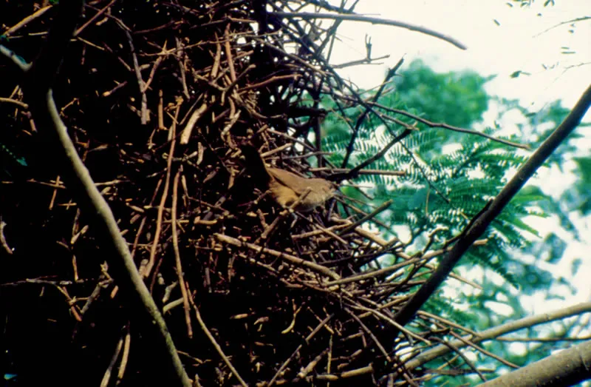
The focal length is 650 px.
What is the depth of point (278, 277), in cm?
89.0
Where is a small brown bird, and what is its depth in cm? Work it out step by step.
Pixel: (288, 183)
Edge pixels: (241, 149), (324, 201)
Size in the image = √((324 − 241)² + (201 − 149)²) = 98 px
Physical size ≈ 14.8 cm
Distance = focal length × physical size ÷ size in the image = 650 × 14.8 ÷ 98 = 98.2 cm
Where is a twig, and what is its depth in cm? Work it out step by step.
Pixel: (373, 22)
Edge pixels: (274, 12), (466, 47)
Size in the image = √((466 − 274)² + (47 − 12)²) = 195 px
Physical size ≈ 28.5 cm
Distance = focal length × physical size ÷ size in the image = 650 × 28.5 ÷ 195 = 95.0 cm
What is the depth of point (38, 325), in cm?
86.1
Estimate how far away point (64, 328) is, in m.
0.854
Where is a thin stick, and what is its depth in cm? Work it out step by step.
Pixel: (178, 254)
Edge pixels: (176, 172), (190, 337)
Size in the image = √((190 − 176)² + (337 − 172)²) = 166 px
Physical size ≈ 21.0 cm
Distance = focal length × physical size ÷ size in the image = 650 × 21.0 ÷ 166 = 82.2 cm
